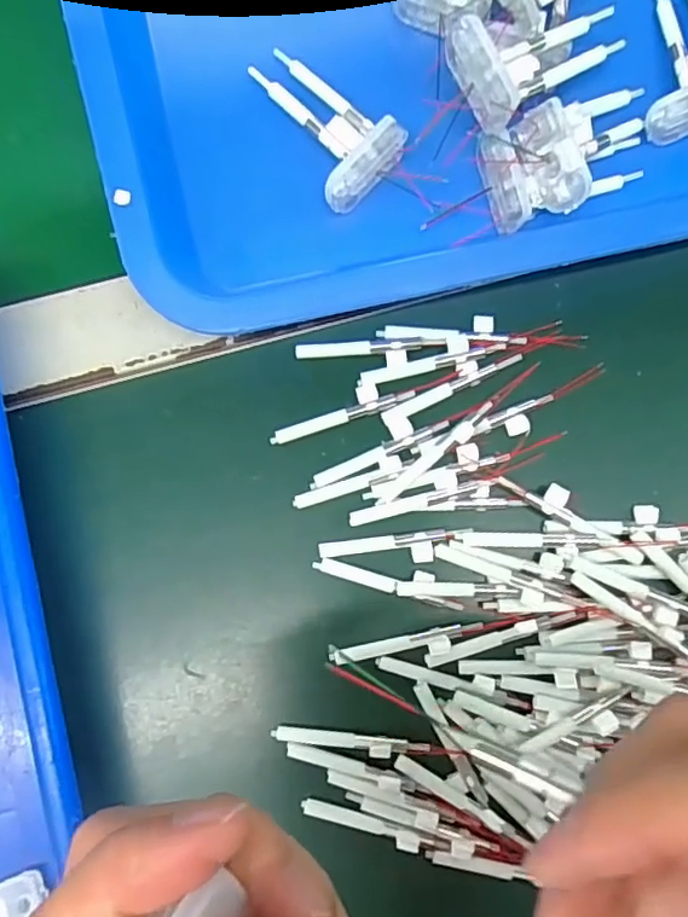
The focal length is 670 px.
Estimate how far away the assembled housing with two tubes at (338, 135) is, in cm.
26.0
